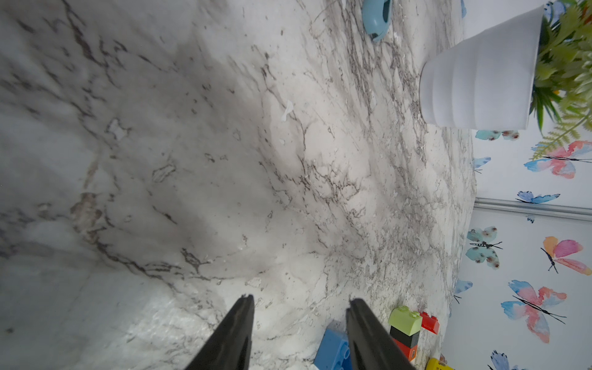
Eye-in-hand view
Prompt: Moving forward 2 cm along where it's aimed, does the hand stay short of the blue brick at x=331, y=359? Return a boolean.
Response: true

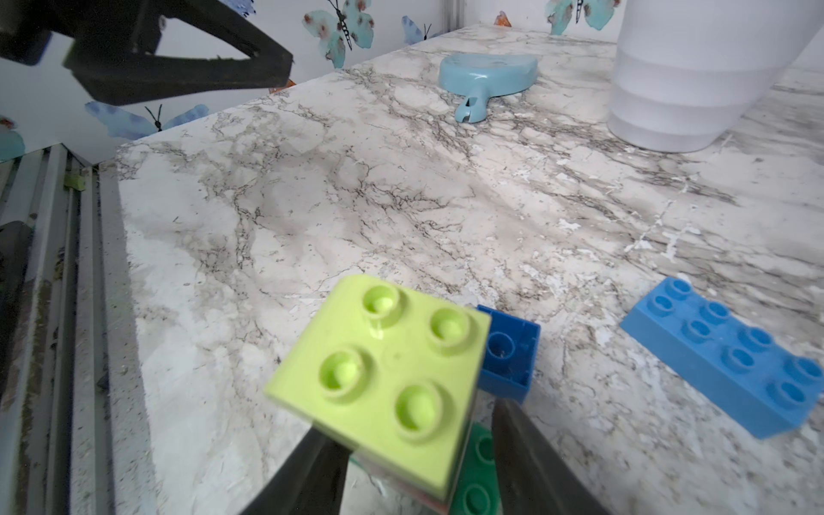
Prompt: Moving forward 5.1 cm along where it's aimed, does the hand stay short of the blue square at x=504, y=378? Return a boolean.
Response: false

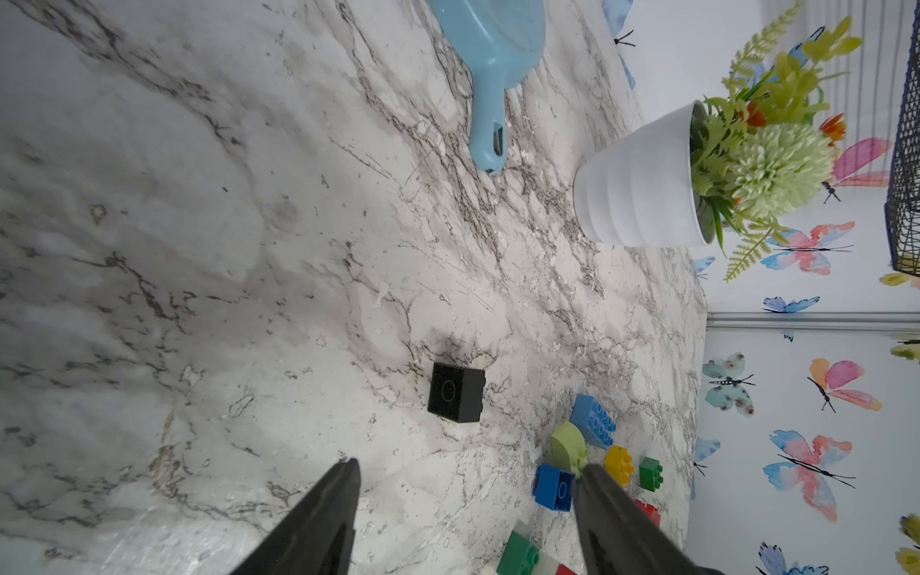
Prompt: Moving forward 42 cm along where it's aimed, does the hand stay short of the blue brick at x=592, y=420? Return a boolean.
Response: false

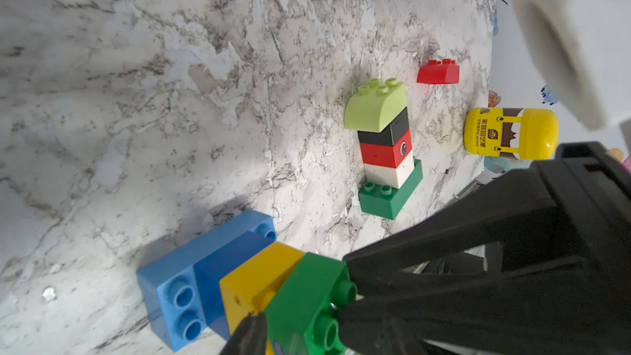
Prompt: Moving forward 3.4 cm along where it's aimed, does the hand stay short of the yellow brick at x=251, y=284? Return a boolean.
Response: false

